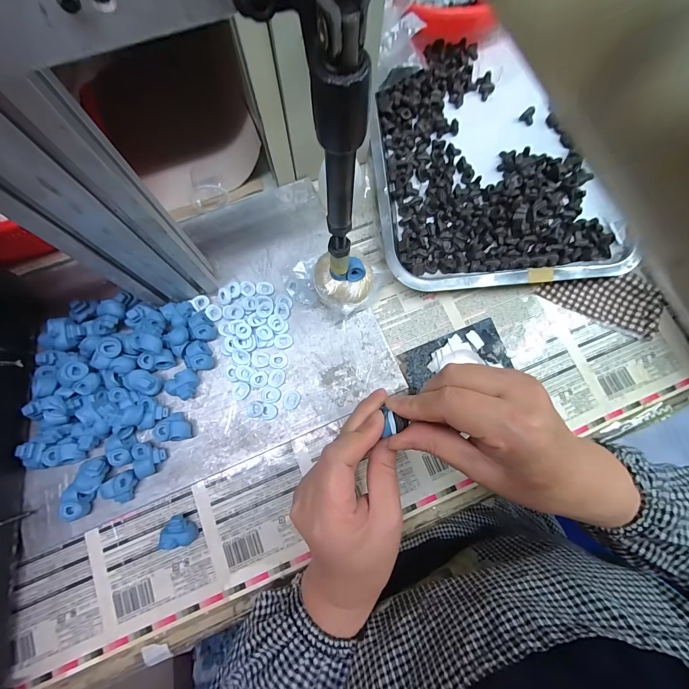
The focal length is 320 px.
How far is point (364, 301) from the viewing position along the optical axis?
0.358 metres

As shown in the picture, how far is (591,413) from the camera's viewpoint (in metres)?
0.311

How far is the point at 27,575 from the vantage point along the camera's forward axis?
10.72 inches

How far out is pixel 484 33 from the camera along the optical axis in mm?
393

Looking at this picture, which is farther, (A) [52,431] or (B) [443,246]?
(B) [443,246]

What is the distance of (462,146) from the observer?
1.240 ft

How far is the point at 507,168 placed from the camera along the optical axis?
36.1 centimetres

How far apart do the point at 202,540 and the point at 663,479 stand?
35.3 centimetres

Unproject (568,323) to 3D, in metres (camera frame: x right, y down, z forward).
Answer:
(0.229, -0.022, 0.330)

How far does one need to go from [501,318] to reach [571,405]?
0.105m

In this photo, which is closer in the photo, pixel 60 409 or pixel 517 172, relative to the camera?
pixel 60 409

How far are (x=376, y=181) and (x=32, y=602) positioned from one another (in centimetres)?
50.4

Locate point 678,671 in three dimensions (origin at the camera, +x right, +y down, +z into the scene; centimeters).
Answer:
(15.8, 15.4, 15.2)

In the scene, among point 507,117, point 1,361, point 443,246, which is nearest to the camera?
point 1,361

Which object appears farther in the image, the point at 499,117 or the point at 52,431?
the point at 499,117

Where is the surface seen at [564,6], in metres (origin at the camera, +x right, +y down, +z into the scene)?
(0.462, -0.708, 0.677)

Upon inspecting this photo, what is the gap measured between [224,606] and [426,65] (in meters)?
0.581

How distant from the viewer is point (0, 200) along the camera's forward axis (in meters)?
0.157

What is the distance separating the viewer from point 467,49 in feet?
1.284

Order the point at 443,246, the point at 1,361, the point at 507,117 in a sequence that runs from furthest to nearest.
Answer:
the point at 507,117, the point at 443,246, the point at 1,361

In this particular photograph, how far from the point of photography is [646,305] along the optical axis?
328 mm

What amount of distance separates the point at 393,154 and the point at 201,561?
0.448 metres

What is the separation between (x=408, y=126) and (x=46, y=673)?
60.6cm
